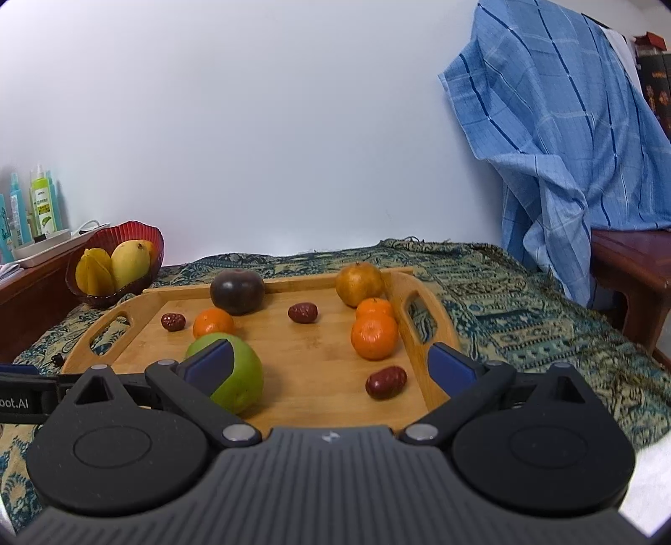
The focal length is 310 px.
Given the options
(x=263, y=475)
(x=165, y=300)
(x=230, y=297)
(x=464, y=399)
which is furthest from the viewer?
(x=165, y=300)

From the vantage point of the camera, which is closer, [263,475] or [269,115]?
[263,475]

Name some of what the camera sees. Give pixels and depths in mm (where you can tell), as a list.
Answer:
- blue cloth [558,147]: 446 mm
- dark purple fruit [237,292]: 338 mm
- green apple [240,377]
- bamboo tray [301,347]: 283 mm
- red bowl [138,235]
- yellow-brown round fruit [360,283]: 325 mm

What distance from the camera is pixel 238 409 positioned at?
193mm

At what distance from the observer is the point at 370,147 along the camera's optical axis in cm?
64.1

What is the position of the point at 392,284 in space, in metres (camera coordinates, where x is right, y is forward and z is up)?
(0.068, 0.367, -0.014)

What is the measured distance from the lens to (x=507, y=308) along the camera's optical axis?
13.02 inches

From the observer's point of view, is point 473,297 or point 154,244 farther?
point 154,244

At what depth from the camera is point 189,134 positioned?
2.002 ft

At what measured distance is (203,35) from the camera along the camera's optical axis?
52.5 centimetres

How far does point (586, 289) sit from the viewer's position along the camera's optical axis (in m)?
0.447

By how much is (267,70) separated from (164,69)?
0.263m

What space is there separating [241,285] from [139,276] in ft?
0.851

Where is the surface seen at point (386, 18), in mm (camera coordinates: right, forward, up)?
(119, 531, 576)

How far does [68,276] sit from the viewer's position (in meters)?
0.436

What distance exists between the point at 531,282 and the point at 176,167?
2.443 ft

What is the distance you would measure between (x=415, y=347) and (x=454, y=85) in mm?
583

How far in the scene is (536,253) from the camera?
1.690 ft
